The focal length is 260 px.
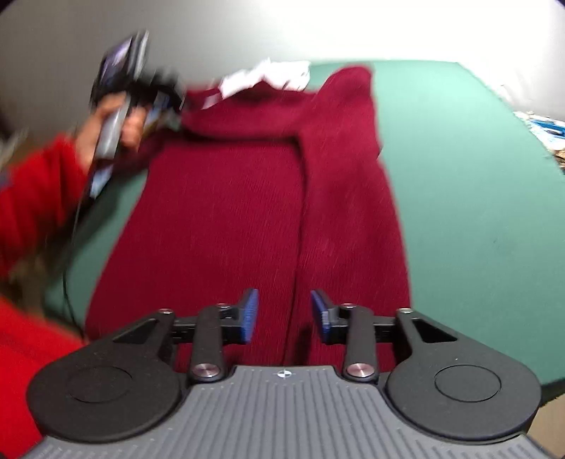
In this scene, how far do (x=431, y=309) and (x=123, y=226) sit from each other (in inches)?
14.98

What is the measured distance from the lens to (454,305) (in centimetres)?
17.2

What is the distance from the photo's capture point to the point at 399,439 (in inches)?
1.40

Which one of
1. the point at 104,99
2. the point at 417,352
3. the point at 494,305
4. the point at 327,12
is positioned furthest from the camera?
the point at 327,12

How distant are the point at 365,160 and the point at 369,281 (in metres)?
0.153

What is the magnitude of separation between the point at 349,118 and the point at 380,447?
15.55 inches

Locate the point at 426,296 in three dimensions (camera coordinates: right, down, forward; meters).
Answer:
(0.111, 0.047, 0.183)

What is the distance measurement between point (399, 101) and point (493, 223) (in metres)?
0.290

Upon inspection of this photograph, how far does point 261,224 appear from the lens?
262 millimetres

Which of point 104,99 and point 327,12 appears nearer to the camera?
point 104,99

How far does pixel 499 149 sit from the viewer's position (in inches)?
10.60

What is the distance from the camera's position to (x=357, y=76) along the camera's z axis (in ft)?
1.309

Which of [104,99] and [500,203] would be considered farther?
[104,99]

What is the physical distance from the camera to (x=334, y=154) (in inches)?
11.87

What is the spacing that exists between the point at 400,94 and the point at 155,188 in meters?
0.452

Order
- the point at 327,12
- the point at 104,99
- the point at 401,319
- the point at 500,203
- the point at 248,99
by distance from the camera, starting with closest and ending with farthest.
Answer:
1. the point at 401,319
2. the point at 500,203
3. the point at 104,99
4. the point at 248,99
5. the point at 327,12

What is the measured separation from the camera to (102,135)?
254 mm

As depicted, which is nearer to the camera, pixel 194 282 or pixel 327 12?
pixel 194 282

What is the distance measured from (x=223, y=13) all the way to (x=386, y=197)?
2.402 feet

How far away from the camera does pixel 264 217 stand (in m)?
0.267

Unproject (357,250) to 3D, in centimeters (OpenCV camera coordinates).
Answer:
(6.1, 1.2, 21.2)

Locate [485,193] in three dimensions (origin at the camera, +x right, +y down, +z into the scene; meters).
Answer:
(0.224, -0.047, 0.230)

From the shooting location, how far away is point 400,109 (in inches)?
14.59
